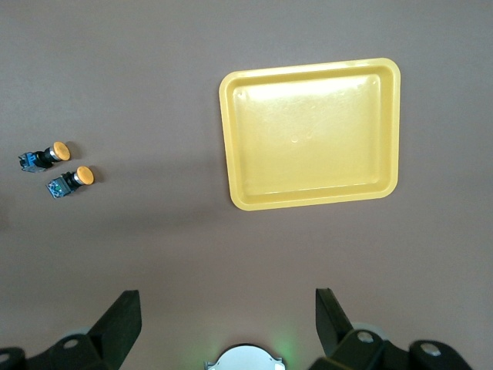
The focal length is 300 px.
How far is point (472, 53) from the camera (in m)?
0.552
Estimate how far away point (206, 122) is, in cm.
57.8
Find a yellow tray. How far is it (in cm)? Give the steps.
Location: (310, 130)
Edges: (225, 142), (398, 126)
Apparent size = √((398 − 225)² + (142 − 126)²) = 174 px
Physical size ≈ 33.2 cm
Distance from the camera = focal length × physical size ÷ apparent size = 300 × 33.2 ÷ 174 = 57.2 cm
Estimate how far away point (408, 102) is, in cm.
57.3
